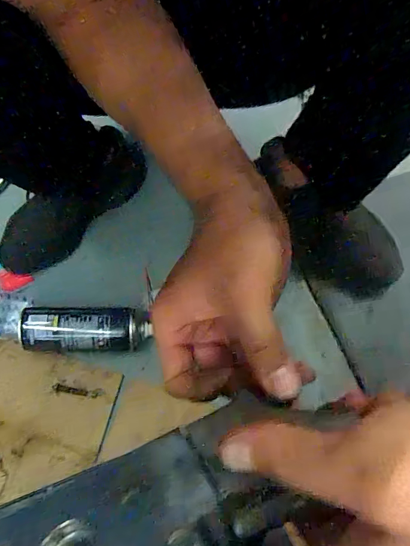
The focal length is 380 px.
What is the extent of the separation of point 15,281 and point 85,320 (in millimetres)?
156

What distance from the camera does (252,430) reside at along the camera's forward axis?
0.155 metres

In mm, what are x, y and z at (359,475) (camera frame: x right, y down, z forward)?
(45, 60, 113)

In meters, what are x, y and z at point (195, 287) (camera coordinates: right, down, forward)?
(-0.007, 0.009, 0.237)

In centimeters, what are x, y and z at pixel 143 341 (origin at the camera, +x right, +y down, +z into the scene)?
(-8.5, 9.5, 51.5)

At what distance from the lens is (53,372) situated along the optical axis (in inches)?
19.79

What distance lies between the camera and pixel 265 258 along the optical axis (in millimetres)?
221

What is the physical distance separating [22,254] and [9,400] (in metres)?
0.224

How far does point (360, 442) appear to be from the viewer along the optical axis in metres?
0.120

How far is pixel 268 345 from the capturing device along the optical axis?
211mm

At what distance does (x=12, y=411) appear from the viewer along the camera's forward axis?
48.7 centimetres

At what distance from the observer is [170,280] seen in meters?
0.246

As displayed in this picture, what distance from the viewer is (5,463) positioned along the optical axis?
45.5cm

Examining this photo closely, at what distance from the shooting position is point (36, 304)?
0.542 metres
